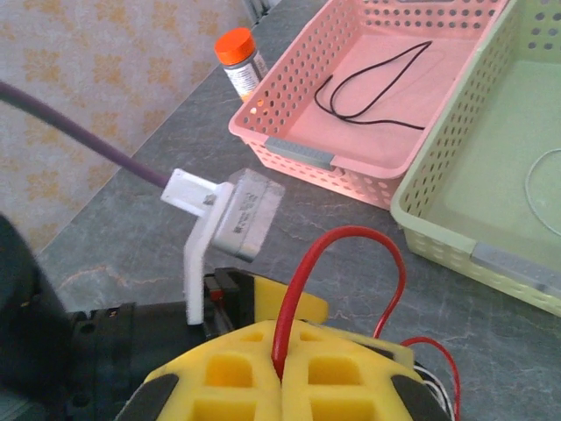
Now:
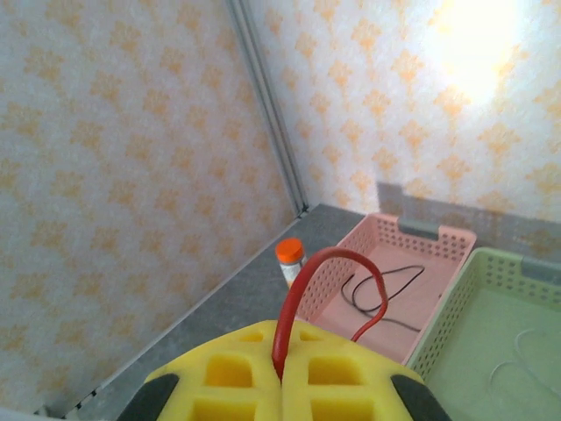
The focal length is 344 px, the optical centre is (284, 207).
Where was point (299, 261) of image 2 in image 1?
[250, 61]
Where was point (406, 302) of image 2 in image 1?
[405, 96]
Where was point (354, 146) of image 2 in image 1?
out of view
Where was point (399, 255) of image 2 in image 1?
[395, 40]
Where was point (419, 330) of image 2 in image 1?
[423, 127]
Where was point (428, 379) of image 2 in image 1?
[438, 191]
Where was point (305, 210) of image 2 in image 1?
[265, 13]
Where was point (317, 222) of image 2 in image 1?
[281, 21]
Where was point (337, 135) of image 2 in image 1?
out of view
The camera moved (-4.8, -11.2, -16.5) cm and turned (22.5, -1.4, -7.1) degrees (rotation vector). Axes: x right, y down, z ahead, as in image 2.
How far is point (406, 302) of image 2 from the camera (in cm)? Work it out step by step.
Same point in image 1: (405, 96)
Lens distortion: small
With the camera's turn undone = (405, 96) rotated by (-22.5, 1.4, 7.1) degrees = (414, 250)
Shift in y = 250 - 302 = -52 px
Pixels from centre = 250 - 207 = 43 px
Depth = (focal length × move down - pixels from centre × move ahead) / shift = (344 × (-11.2) - 43 × (-16.5)) / (-52) = (-3852.8 - (-709.5)) / (-52) = -3143.3 / (-52) = 60.4 cm
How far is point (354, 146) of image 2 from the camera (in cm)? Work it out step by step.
Same point in image 1: out of view, so can't triangulate
Depth by eye ≈ 75.6 cm
